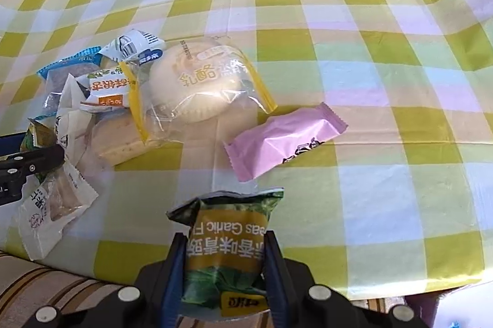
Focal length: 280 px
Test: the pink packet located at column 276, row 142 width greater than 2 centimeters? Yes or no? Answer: Yes
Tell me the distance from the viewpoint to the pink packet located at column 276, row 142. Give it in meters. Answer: 0.178 meters
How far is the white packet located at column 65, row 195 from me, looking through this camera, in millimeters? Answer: 189 millimeters
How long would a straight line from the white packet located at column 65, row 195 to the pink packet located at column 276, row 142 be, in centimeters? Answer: 15.9 centimeters
